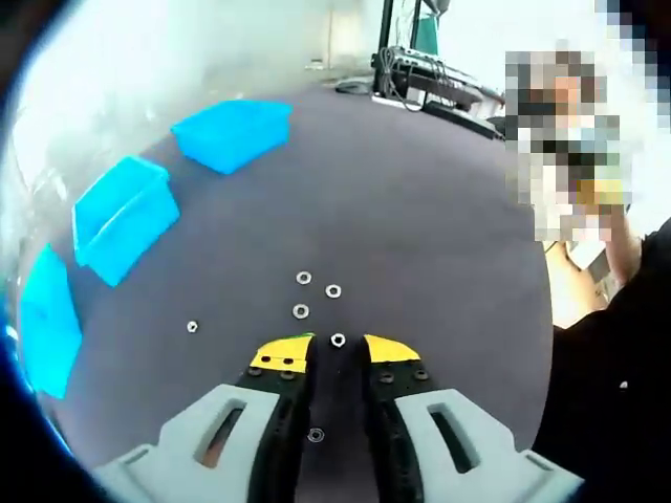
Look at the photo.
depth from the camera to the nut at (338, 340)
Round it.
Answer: 13 cm.
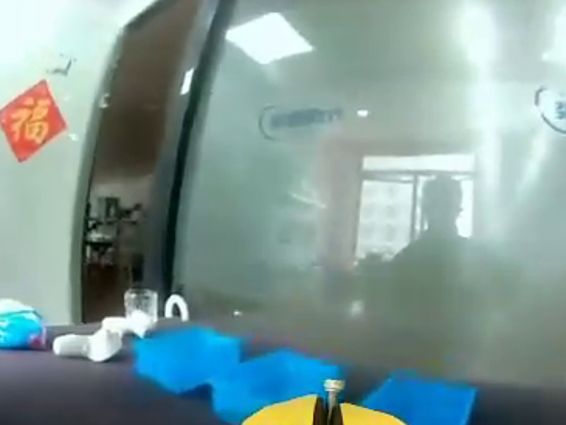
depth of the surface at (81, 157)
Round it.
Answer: 156 cm.
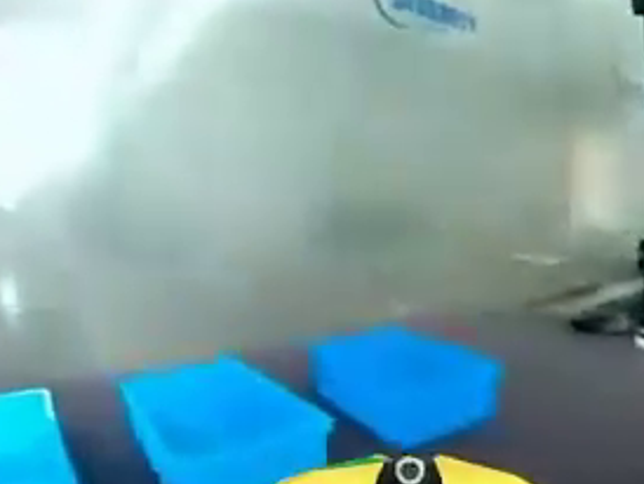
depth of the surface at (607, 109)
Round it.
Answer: 107 cm.
